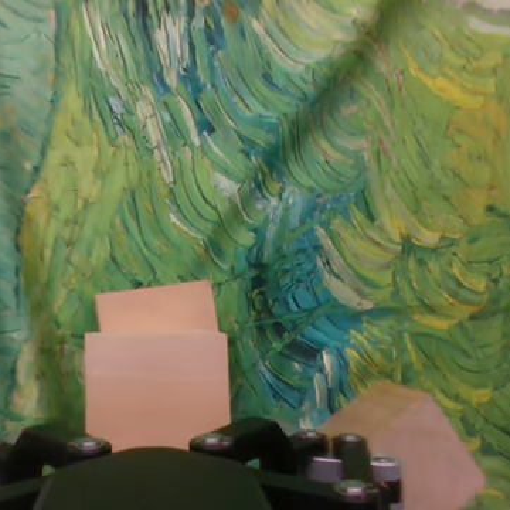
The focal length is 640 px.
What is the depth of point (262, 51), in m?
0.407
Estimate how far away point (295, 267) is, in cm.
40.0
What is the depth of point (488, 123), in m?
0.424
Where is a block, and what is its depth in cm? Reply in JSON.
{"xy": [155, 373], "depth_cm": 31.6}
